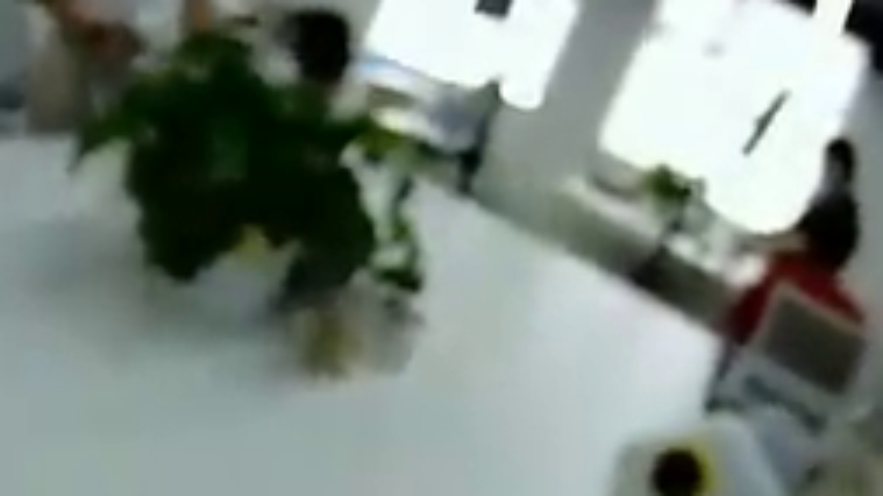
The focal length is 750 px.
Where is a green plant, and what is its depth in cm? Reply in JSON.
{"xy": [235, 158], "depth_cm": 68.0}
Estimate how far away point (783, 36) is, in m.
4.237
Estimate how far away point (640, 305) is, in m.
1.752
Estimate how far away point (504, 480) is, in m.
0.775
